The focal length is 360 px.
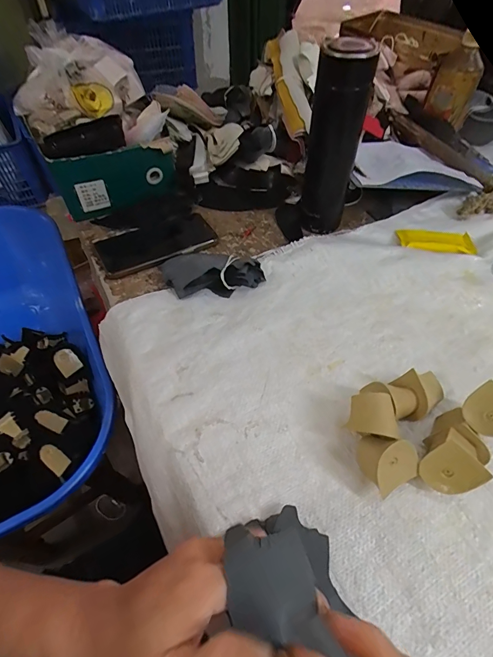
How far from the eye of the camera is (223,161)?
0.60m

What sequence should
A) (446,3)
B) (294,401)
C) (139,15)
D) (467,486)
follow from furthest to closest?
(139,15)
(446,3)
(294,401)
(467,486)

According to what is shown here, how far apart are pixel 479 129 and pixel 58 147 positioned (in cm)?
76.2

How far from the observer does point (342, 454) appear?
0.34 meters

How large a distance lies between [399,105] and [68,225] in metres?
0.91

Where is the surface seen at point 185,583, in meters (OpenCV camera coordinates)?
(-0.032, 0.133, 0.188)

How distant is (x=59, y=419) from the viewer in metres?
0.47

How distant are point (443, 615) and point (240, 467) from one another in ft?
0.61

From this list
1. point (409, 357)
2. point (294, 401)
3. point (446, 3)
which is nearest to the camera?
point (294, 401)

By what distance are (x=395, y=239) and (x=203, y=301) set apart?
30.7 centimetres

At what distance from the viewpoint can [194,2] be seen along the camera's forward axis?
2.04m

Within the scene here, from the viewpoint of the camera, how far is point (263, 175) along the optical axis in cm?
62.3

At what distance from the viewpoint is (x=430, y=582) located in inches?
11.13

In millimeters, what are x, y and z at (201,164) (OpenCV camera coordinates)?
(-74, -269, 592)

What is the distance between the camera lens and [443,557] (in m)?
0.29

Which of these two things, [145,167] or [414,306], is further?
[145,167]

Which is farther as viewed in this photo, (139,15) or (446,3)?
(139,15)

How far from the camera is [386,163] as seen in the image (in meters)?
0.56

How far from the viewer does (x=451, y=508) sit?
0.32m

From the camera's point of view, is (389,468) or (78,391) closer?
(389,468)

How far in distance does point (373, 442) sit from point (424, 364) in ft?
0.43

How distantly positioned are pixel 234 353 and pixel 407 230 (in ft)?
1.14

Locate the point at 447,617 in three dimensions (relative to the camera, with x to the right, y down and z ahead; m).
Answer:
(0.150, 0.216, 0.270)
